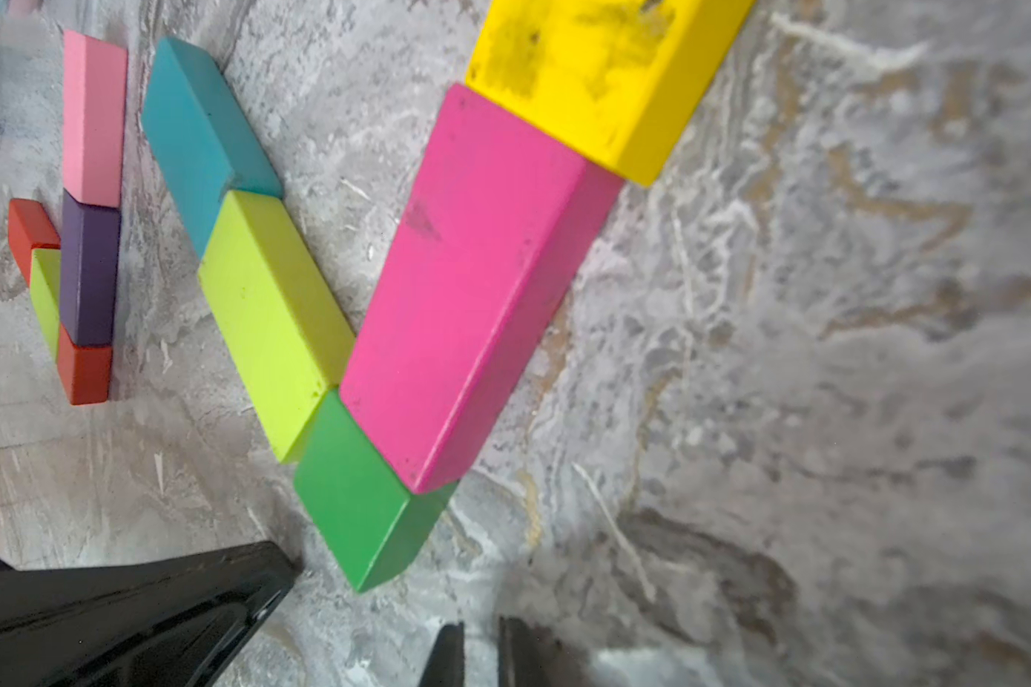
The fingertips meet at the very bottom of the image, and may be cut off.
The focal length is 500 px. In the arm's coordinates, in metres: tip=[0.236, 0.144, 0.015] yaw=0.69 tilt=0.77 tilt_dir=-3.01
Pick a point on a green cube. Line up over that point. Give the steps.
Green cube: at (374, 521)
Going straight down, the gripper lands at: (510, 637)
Gap right in the picture ≈ -0.023 m
Gap up in the picture ≈ 0.021 m
Picture right, in the arm's axes = (cos(yaw), sin(yaw)) = (cos(0.69), sin(0.69)) = (0.771, 0.637)
Picture up, in the arm's axes = (-sin(yaw), cos(yaw)) = (-0.637, 0.771)
Move = gap right × picture right + gap up × picture up = -0.023 × (0.771, 0.637) + 0.021 × (-0.637, 0.771) = (-0.031, 0.002) m
New position = tip + move = (0.236, 0.144) + (-0.031, 0.002) = (0.205, 0.146) m
Distance to move = √((-0.031)² + 0.002²) = 0.031 m
Lined up to begin with (within 0.02 m)? 0.031 ≥ 0.02, so no
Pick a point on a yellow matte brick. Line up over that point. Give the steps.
Yellow matte brick: at (616, 14)
Going straight down, the gripper lands at: (510, 637)
Gap right in the picture ≈ 0.027 m
Gap up in the picture ≈ 0.094 m
Picture right, in the arm's axes = (cos(yaw), sin(yaw)) = (cos(0.69), sin(0.69)) = (0.771, 0.637)
Picture up, in the arm's axes = (-sin(yaw), cos(yaw)) = (-0.637, 0.771)
Move = gap right × picture right + gap up × picture up = 0.027 × (0.771, 0.637) + 0.094 × (-0.637, 0.771) = (-0.039, 0.090) m
New position = tip + move = (0.236, 0.144) + (-0.039, 0.090) = (0.197, 0.234) m
Distance to move = √((-0.039)² + 0.090²) = 0.098 m
Lined up to begin with (within 0.02 m)? 0.098 ≥ 0.02, so no
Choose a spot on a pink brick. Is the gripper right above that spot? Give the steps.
Pink brick: at (507, 209)
Going straight down, the gripper lands at: (510, 637)
Gap right in the picture ≈ 0.011 m
Gap up in the picture ≈ 0.074 m
Picture right, in the arm's axes = (cos(yaw), sin(yaw)) = (cos(0.69), sin(0.69)) = (0.771, 0.637)
Picture up, in the arm's axes = (-sin(yaw), cos(yaw)) = (-0.637, 0.771)
Move = gap right × picture right + gap up × picture up = 0.011 × (0.771, 0.637) + 0.074 × (-0.637, 0.771) = (-0.039, 0.064) m
New position = tip + move = (0.236, 0.144) + (-0.039, 0.064) = (0.197, 0.208) m
Distance to move = √((-0.039)² + 0.064²) = 0.075 m
Lined up (within 0.02 m)? 0.075 ≥ 0.02, so no
